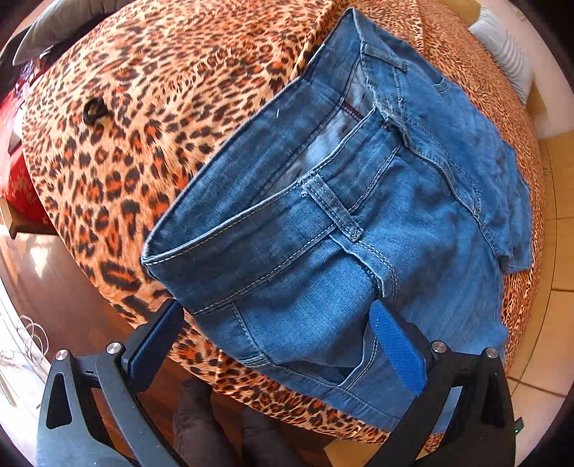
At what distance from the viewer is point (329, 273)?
0.138m

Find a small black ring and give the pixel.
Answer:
[93,109]

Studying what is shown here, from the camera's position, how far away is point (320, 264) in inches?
5.45

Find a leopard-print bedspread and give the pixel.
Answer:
(143, 125)

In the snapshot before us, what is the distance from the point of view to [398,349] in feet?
0.263

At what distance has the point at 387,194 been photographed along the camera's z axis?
6.13 inches

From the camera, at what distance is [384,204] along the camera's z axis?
155 millimetres
